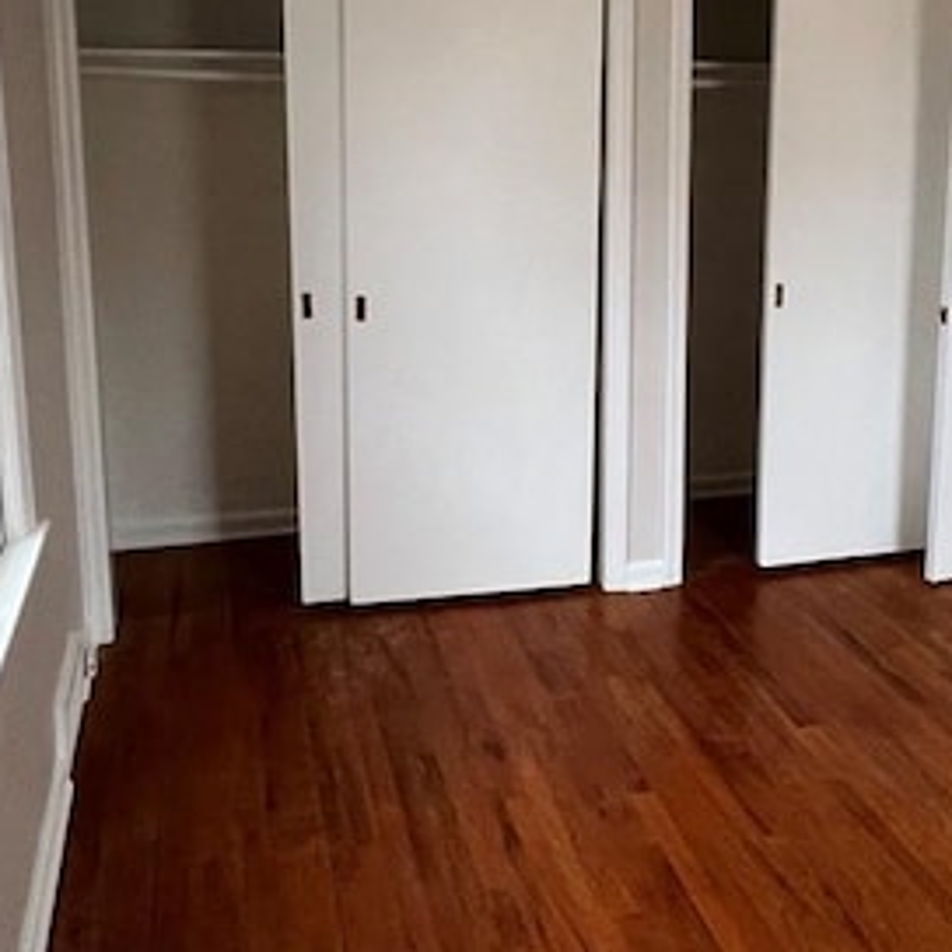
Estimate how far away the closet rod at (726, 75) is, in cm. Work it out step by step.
Endpoints: (692, 75), (770, 75)
True span ~ 27.2 cm
Apparent span = 770 - 692 = 78 px
Focal length ~ 1250 px
Distance = focal length * true span / apparent span = 1250 * 27.2 / 78 = 435.9 cm
